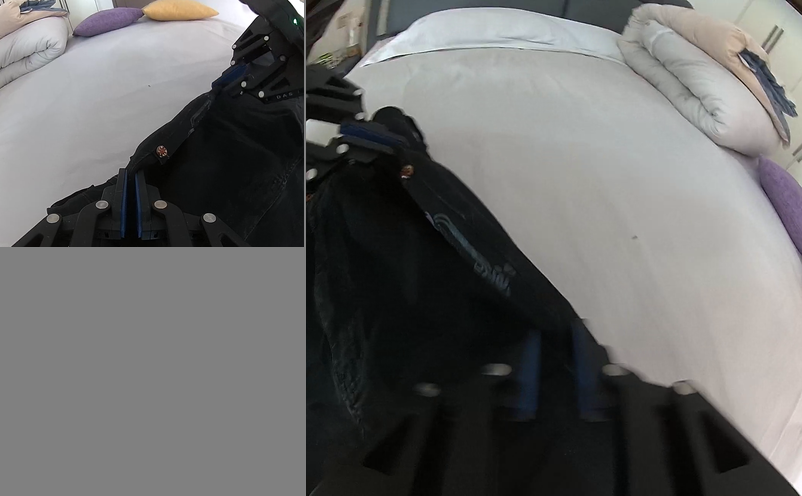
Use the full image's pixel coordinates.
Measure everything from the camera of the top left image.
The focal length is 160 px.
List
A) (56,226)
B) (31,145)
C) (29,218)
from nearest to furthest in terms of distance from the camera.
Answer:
(56,226)
(29,218)
(31,145)

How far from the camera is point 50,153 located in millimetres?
228

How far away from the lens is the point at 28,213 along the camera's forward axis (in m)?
0.15

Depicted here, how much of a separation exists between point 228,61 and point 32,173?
51.7cm

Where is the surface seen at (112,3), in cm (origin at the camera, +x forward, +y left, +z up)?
(205.3, 58.1, 201.0)

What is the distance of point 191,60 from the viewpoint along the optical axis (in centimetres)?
39.6

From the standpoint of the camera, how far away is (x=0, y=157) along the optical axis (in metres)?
0.23

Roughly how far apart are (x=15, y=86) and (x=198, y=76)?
70.1 cm

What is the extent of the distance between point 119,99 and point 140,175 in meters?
0.22

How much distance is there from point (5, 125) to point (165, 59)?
484 mm

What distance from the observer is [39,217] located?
0.495 feet

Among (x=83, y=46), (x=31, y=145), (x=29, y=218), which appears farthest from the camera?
(x=83, y=46)

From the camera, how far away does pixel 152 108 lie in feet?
0.91

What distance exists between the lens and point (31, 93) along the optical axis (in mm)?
397

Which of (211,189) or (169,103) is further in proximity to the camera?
(169,103)

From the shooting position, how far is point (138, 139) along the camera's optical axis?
0.764 ft

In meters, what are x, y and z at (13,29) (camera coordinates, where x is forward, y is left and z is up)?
(0.414, 0.591, 0.447)

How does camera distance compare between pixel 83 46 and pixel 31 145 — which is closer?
pixel 31 145

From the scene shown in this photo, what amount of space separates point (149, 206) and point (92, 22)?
90.9 centimetres

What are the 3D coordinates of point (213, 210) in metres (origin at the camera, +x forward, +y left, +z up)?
(0.145, -0.069, -0.091)

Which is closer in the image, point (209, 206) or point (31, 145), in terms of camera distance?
point (209, 206)

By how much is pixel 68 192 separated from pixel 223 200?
19.5 centimetres

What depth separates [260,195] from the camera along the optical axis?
144 mm
